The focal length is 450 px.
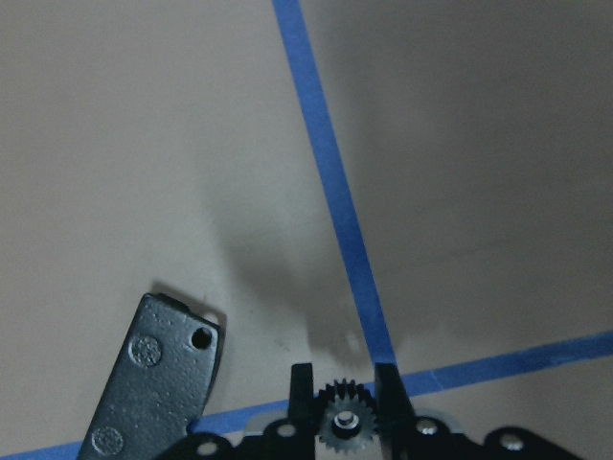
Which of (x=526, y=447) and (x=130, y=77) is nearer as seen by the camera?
(x=526, y=447)

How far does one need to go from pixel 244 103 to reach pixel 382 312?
0.349 feet

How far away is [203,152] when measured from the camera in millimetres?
190

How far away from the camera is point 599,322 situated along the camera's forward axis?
0.188 m

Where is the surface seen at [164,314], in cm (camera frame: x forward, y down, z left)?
(19.2, 3.6, 6.5)

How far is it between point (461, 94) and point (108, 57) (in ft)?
0.476

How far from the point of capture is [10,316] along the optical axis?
21.1 cm

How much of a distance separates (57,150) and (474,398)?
0.213m

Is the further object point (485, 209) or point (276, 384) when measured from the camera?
point (276, 384)

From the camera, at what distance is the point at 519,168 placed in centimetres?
18.0

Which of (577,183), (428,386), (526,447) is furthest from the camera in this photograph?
(428,386)

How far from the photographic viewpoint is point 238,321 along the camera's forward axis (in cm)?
20.3

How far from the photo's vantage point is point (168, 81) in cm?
18.6

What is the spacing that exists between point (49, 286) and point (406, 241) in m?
0.164

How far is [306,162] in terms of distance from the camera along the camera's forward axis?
187 mm

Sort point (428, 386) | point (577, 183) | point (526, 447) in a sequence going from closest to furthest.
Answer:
point (526, 447), point (577, 183), point (428, 386)

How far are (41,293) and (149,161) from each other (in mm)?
83

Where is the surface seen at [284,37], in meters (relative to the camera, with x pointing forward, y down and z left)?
(0.179, -0.077, 0.012)

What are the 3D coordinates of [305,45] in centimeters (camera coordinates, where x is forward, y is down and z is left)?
(17.9, -7.4, 0.4)

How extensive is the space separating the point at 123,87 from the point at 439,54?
130 mm

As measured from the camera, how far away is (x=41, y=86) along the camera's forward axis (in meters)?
0.192

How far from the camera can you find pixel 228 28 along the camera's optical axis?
7.07 inches
